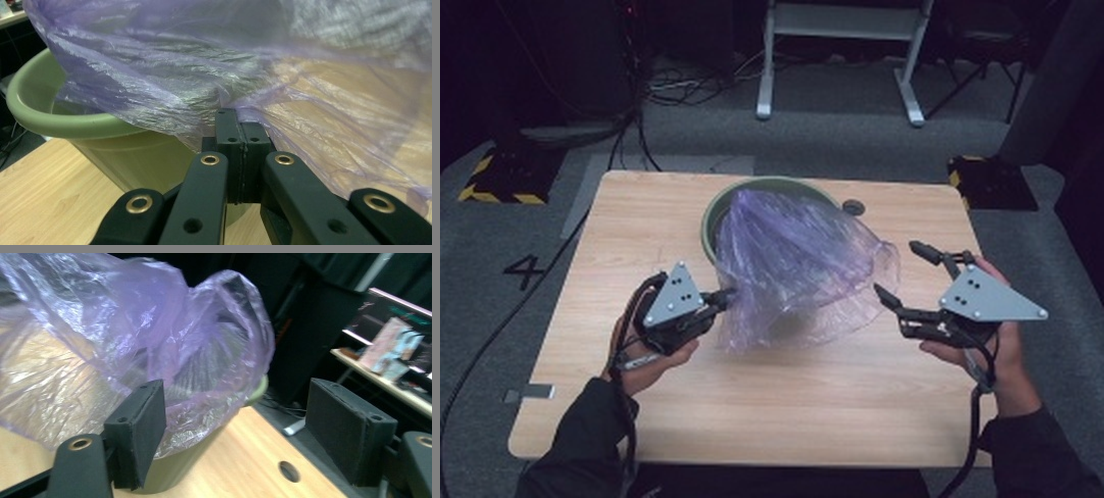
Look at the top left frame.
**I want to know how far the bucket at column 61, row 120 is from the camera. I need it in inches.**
4.7 inches

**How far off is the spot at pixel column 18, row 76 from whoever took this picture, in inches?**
6.5 inches

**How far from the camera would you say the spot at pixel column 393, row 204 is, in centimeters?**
5.8 centimeters

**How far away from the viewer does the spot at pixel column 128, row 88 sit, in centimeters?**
13.1 centimeters

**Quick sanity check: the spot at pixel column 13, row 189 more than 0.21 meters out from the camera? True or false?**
true

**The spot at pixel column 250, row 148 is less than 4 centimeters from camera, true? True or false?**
false

